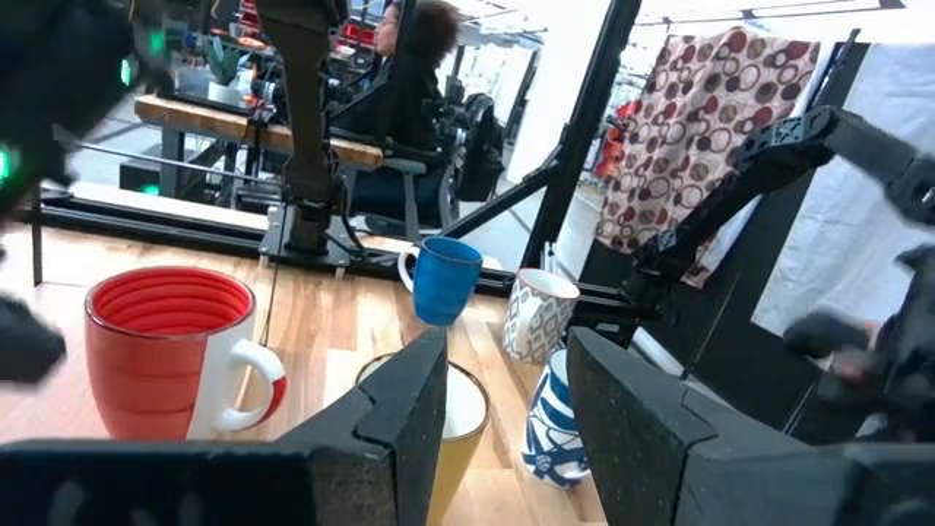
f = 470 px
If the camera image is displayed rotated a half-turn, which side, right or left, would the red mug at pixel (167, 351) be on relative to the cream mug at pixel (460, 417)?
Right
From the camera's viewpoint, would 'go right of the red mug at pixel (167, 351)' be a good hint for finding the cream mug at pixel (460, 417)?
Yes
